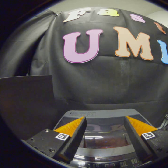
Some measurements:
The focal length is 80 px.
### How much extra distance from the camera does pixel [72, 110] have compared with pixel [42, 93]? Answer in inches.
approx. 13.4 inches

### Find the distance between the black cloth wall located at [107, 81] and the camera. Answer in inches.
approx. 18.8 inches

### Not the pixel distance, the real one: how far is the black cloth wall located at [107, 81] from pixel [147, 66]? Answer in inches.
approx. 13.2 inches

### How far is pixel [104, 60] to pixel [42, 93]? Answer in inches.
approx. 15.9 inches

